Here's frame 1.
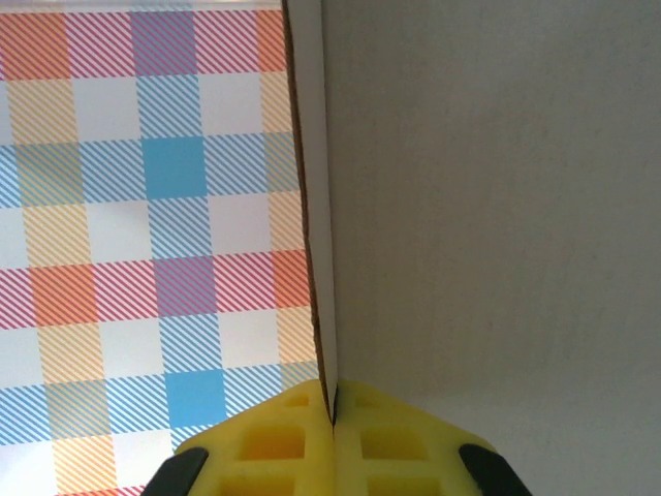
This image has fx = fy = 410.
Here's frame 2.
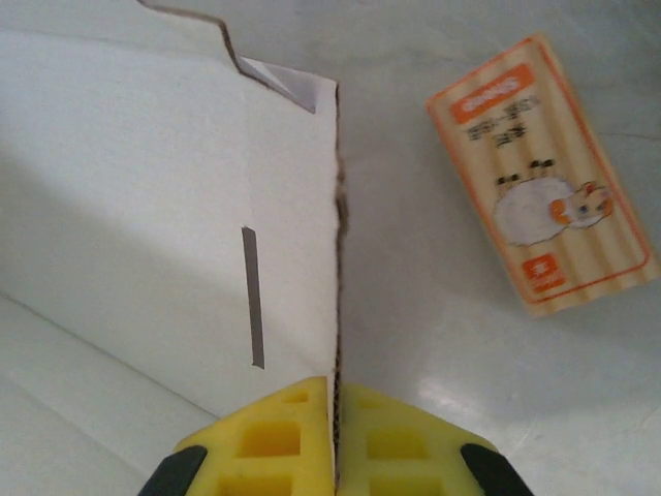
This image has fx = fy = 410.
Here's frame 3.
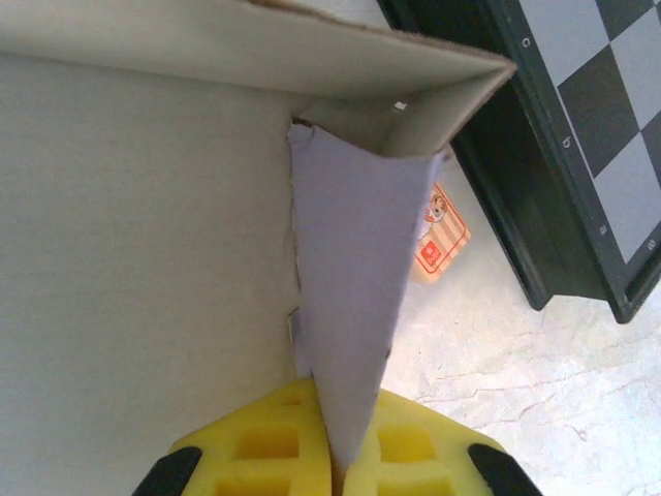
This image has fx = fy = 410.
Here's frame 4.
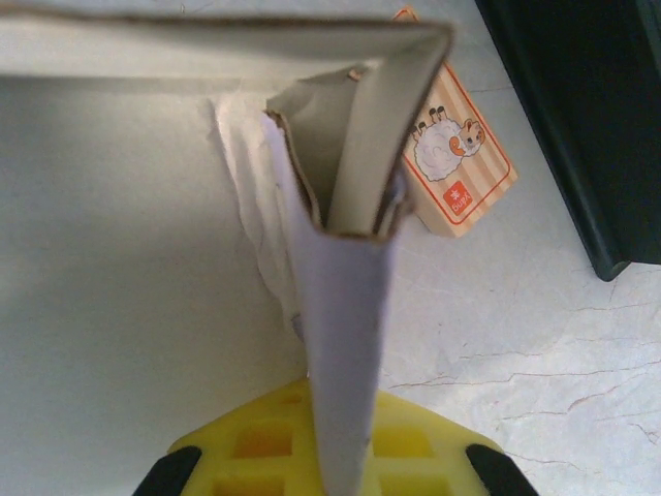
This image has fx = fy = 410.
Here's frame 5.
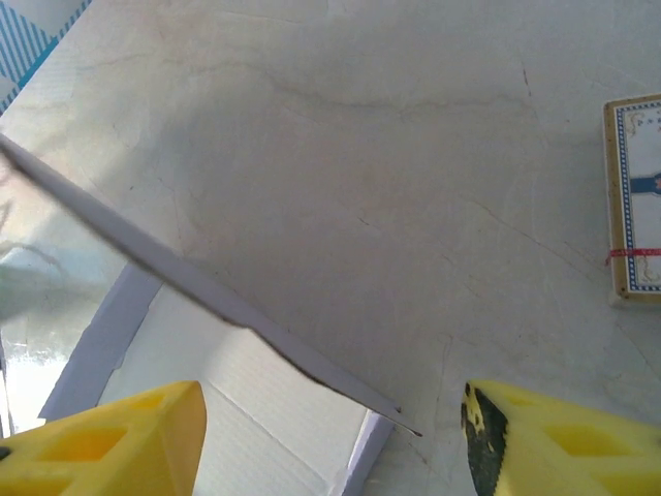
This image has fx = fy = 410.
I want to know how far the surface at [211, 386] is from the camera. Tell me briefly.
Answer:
0.254 metres or so.
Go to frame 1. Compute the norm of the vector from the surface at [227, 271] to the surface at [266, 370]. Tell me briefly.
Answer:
They're about 0.165 metres apart.
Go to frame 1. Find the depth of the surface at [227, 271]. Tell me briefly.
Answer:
Somewhere near 0.608 metres.
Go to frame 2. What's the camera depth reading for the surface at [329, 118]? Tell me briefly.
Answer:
Somewhere near 0.121 metres.
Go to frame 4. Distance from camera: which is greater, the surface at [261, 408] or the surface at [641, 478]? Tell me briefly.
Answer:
The surface at [641, 478] is further.
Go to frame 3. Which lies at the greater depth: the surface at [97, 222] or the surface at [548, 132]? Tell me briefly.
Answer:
That's the surface at [548, 132].
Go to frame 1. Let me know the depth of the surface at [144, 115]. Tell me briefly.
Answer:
0.578 metres.
